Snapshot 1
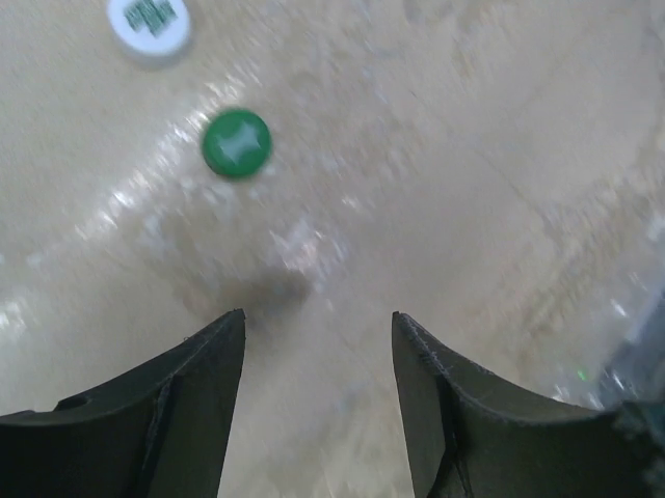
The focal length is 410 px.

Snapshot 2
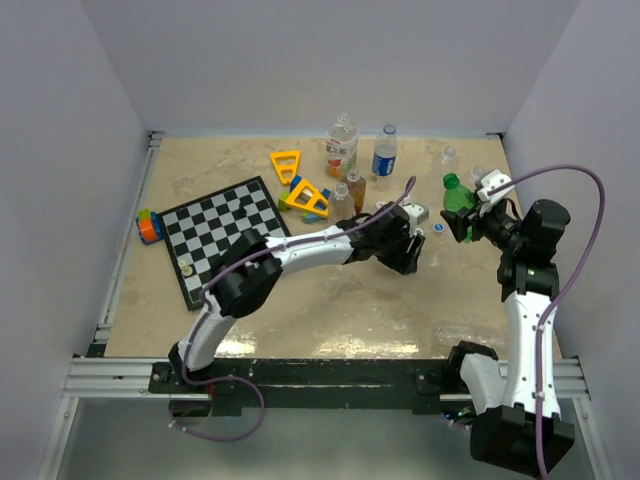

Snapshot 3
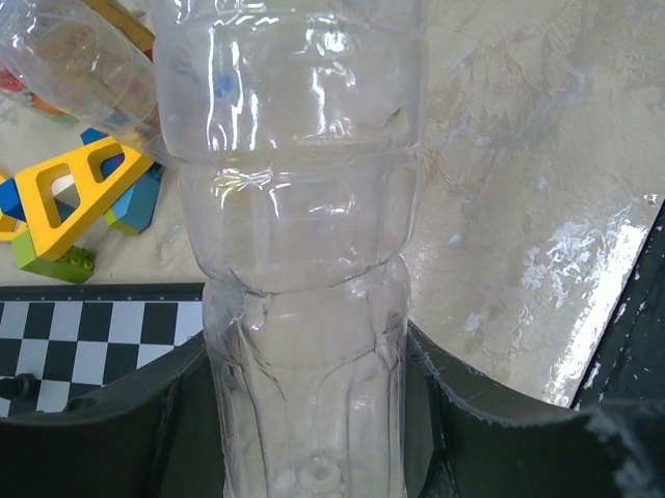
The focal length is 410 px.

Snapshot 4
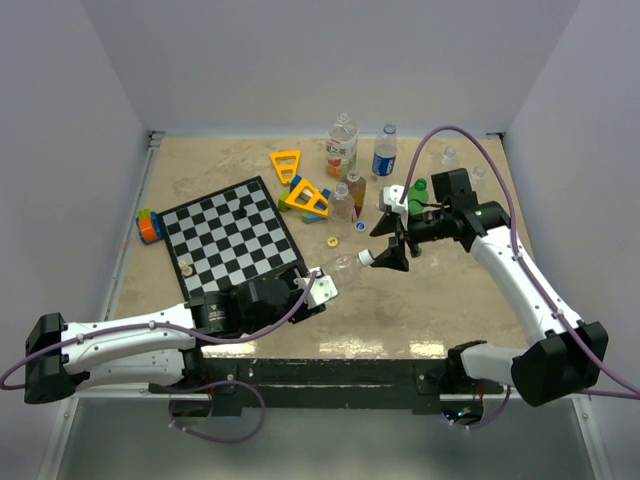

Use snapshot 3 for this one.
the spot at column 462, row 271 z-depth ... 287 mm
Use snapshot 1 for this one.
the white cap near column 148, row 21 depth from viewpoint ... 154 mm
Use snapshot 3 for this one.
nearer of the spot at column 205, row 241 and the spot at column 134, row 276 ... the spot at column 205, row 241
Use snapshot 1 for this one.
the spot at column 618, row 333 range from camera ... 294 mm
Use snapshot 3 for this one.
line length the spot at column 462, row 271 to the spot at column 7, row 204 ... 400 mm
